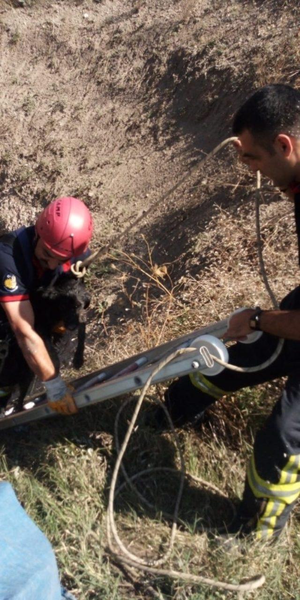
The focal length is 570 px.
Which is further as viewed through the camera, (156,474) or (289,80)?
(289,80)

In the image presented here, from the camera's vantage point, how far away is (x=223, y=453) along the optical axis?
9.97 feet

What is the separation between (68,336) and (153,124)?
442 centimetres

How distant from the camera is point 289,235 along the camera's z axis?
4.32 m

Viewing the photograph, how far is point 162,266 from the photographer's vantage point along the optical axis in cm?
536

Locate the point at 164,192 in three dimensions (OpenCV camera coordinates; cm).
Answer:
(17, -125, 660)

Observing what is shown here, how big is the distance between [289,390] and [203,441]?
2.78ft

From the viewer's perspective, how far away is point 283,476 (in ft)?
7.97

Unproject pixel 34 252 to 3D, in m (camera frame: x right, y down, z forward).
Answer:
(-0.63, -0.26, 3.13)

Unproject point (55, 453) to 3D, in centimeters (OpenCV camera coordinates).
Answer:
(-51, 84, 309)

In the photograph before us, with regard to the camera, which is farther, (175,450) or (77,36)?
(77,36)

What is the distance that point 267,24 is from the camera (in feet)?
21.0

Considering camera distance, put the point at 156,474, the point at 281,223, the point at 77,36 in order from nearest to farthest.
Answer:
the point at 156,474, the point at 281,223, the point at 77,36

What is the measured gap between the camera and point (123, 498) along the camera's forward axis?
9.50ft

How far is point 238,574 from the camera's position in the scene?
2.44 metres

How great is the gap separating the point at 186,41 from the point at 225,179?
2764 millimetres

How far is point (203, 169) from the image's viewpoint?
19.4ft

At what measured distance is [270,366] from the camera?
2.73 m

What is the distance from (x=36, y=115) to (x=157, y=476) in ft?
23.4

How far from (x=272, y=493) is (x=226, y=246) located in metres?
2.52

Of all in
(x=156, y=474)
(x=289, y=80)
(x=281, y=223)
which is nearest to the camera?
(x=156, y=474)

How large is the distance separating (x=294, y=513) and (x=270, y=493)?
0.36 meters

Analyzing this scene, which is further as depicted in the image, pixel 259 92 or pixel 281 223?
pixel 281 223
